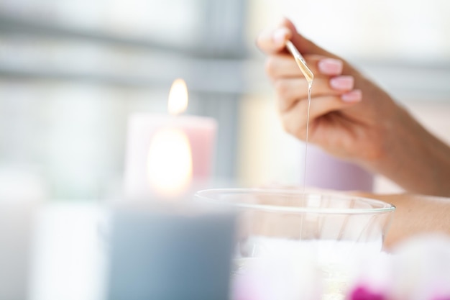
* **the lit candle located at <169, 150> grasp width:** 7.1 cm
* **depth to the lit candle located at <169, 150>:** 68.8 cm
